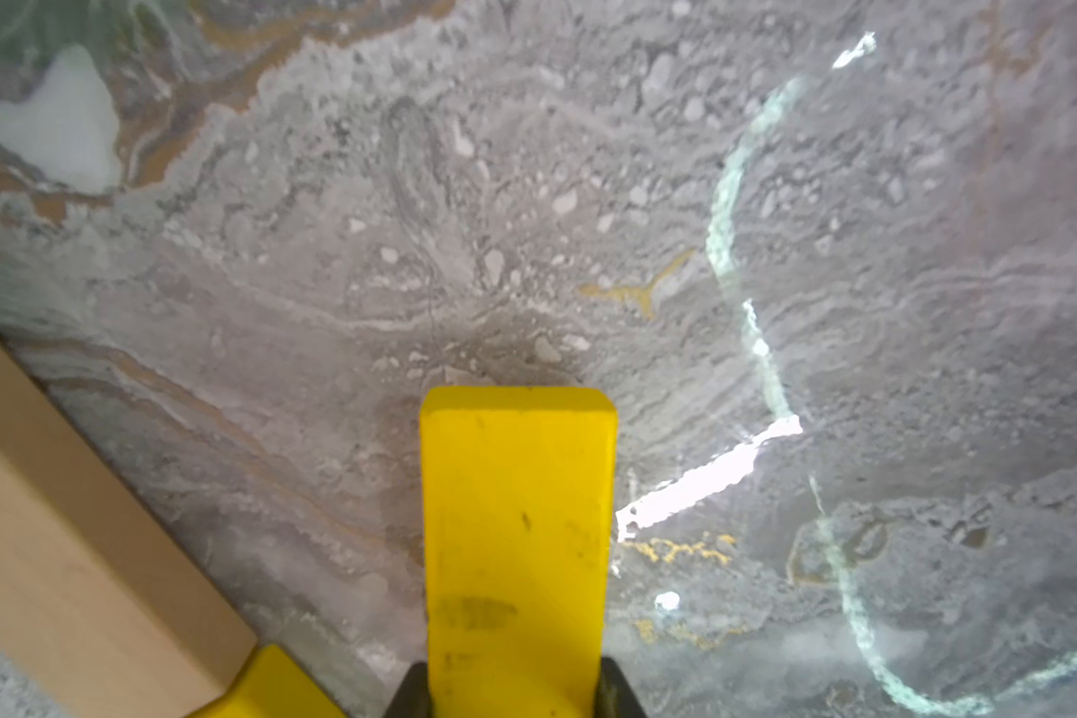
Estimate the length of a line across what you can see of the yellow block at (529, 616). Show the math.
Actual size ≈ 2.8 cm
Opposite edges: (429, 616), (602, 616)
Size in pixels = 602 − 429 = 173 px
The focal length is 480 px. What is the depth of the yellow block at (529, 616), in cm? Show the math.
Depth = focal length × actual size / size in pixels = 480 × 2.8 / 173 = 7.8 cm
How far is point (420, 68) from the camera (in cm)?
7.5
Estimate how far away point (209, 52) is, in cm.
7.4
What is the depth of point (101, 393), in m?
0.09
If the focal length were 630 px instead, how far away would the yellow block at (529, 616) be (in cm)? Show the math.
Depth = focal length × actual size / size in pixels = 630 × 2.8 / 173 = 10.2 cm
